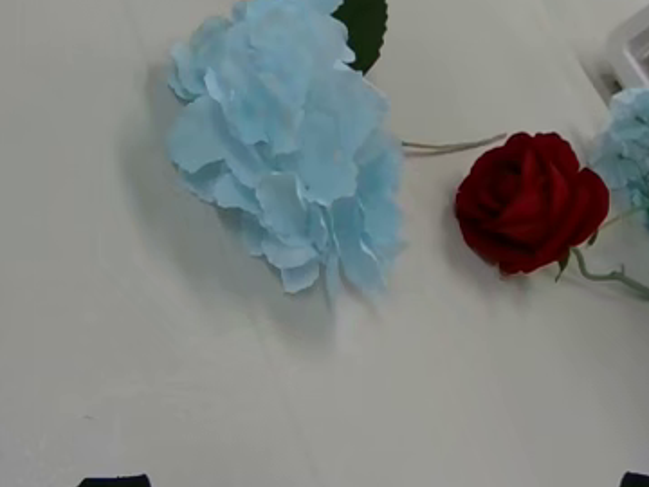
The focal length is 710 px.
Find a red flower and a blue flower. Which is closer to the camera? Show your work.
Red flower: at (525, 204), depth ≈ 41.4 cm
Blue flower: at (274, 116), depth ≈ 31.5 cm
Compare the depths: 31.5 < 41.4
Closer to the camera: blue flower
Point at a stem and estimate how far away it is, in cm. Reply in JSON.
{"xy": [615, 276], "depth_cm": 53.1}
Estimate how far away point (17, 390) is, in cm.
25.1
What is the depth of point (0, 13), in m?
0.329
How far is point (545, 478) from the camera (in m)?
0.383
